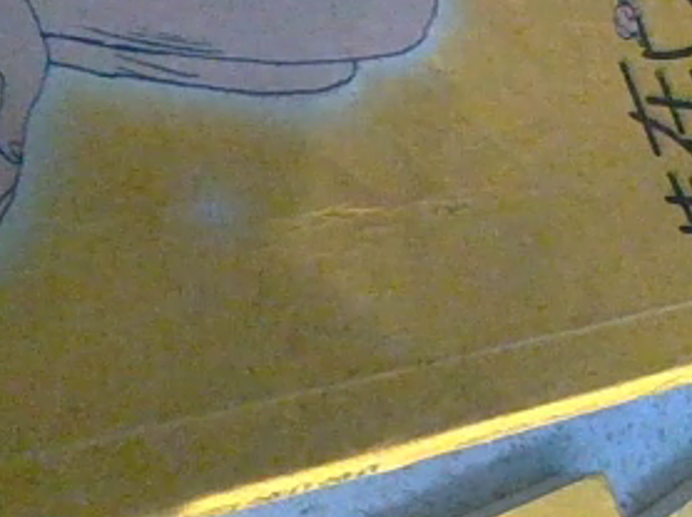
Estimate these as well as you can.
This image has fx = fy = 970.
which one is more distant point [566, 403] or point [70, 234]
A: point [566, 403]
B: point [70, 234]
A
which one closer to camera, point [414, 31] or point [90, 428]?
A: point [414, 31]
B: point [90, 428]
B
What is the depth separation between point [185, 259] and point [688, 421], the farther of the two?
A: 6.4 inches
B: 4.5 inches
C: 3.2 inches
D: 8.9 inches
D
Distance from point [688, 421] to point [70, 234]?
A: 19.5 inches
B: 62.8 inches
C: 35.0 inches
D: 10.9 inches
D
